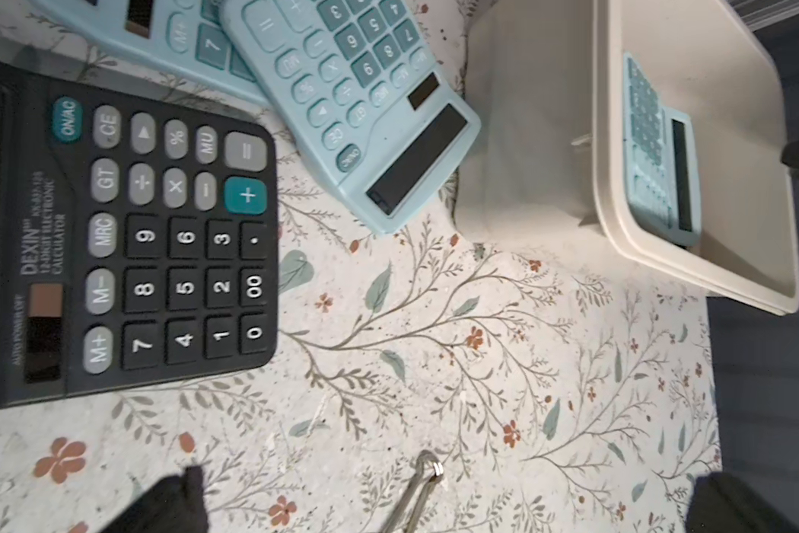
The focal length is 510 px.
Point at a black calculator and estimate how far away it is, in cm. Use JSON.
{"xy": [77, 258], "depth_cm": 20.2}
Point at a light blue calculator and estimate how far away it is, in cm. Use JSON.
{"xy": [661, 179], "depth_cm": 40.0}
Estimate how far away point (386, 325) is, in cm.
32.2
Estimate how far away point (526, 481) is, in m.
0.383
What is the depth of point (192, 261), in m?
0.236
